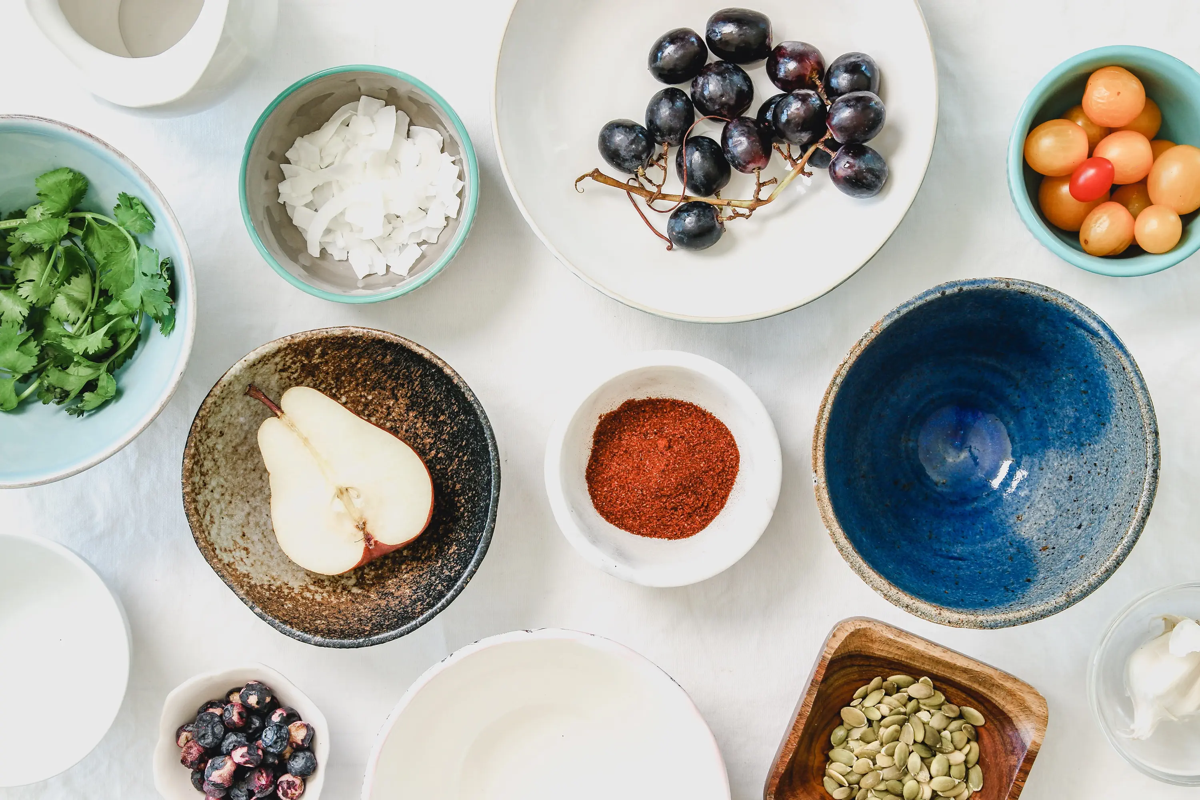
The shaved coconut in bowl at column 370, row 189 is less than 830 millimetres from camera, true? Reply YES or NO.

YES.

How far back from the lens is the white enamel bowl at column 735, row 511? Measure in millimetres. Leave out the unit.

468

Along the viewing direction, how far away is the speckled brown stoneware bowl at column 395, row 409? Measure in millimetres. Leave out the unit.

477

